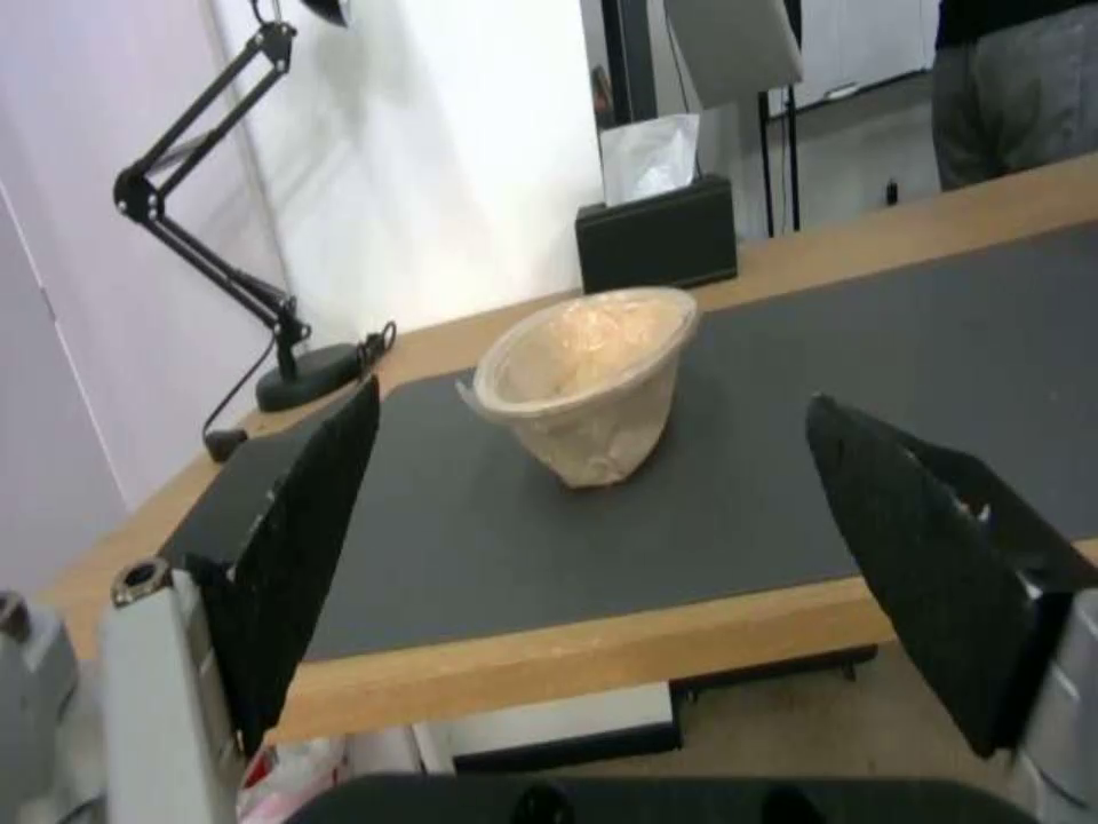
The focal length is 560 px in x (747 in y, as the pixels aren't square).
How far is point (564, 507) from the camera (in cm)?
37.5
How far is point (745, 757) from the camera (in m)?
1.108
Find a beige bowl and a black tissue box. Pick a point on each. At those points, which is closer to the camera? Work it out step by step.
Beige bowl: pixel (596, 425), depth ≈ 33.2 cm
Black tissue box: pixel (673, 238), depth ≈ 69.2 cm
Compare the depths: 33.2 < 69.2
Closer: beige bowl
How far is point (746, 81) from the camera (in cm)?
181.5
